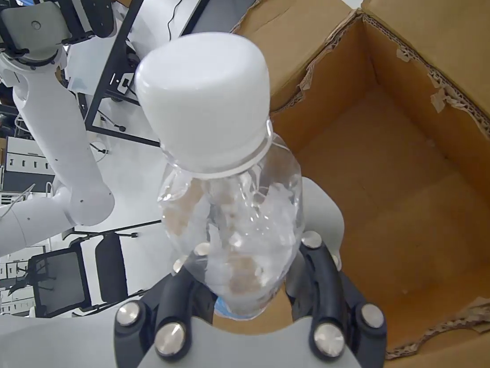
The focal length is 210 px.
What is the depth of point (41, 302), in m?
1.315
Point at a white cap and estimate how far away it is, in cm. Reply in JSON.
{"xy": [204, 87], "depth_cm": 5.6}
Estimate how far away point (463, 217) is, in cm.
26.1
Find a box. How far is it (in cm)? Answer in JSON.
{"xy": [410, 103], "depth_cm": 25.2}
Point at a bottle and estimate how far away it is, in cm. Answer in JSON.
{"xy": [229, 201], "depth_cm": 7.5}
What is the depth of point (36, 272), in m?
1.355
